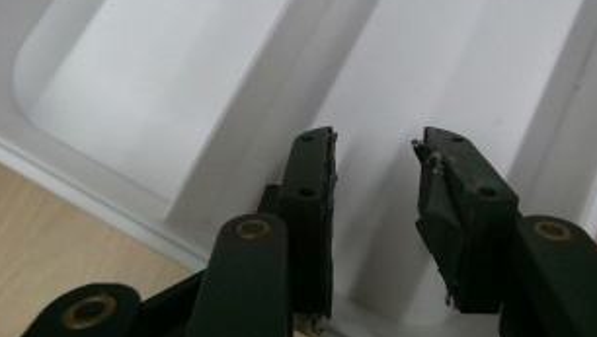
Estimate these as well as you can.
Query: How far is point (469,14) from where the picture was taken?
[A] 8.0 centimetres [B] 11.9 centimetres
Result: [B] 11.9 centimetres
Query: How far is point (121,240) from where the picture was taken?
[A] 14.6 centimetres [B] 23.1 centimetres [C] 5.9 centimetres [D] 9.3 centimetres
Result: [B] 23.1 centimetres
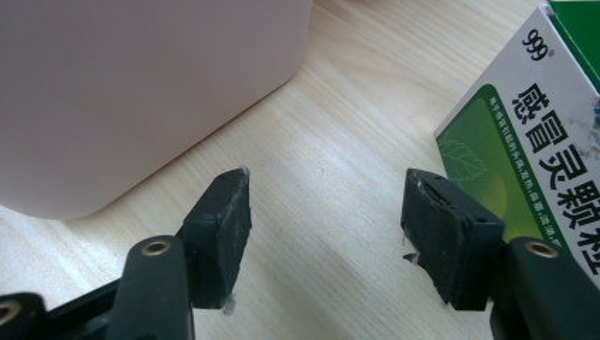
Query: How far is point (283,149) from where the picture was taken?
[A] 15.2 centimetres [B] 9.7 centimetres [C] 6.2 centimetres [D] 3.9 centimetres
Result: [A] 15.2 centimetres
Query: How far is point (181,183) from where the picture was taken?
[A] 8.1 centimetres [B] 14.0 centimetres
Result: [B] 14.0 centimetres
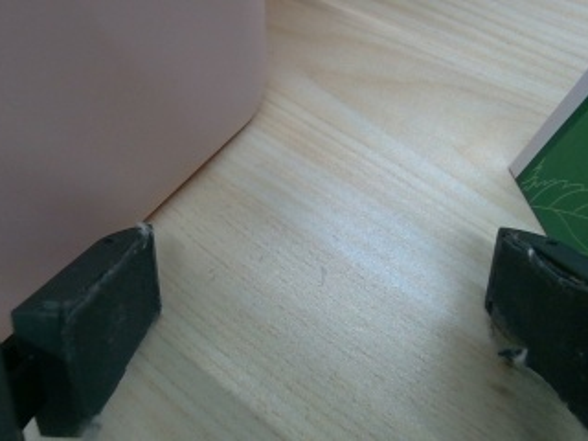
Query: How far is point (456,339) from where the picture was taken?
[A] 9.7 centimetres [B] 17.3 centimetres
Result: [A] 9.7 centimetres
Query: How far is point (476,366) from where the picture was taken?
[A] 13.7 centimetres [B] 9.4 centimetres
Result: [B] 9.4 centimetres
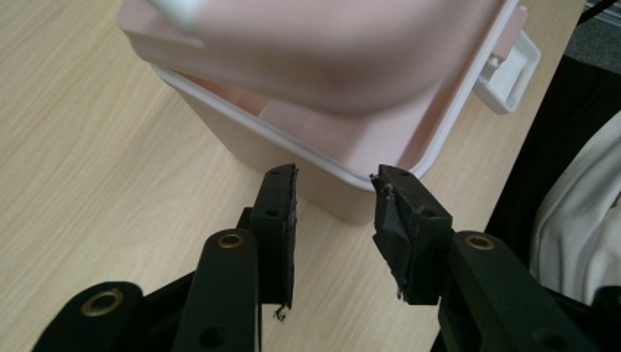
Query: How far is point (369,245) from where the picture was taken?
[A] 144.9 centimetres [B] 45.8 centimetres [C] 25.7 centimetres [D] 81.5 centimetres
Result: [C] 25.7 centimetres
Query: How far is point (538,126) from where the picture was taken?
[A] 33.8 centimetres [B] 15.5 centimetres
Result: [A] 33.8 centimetres
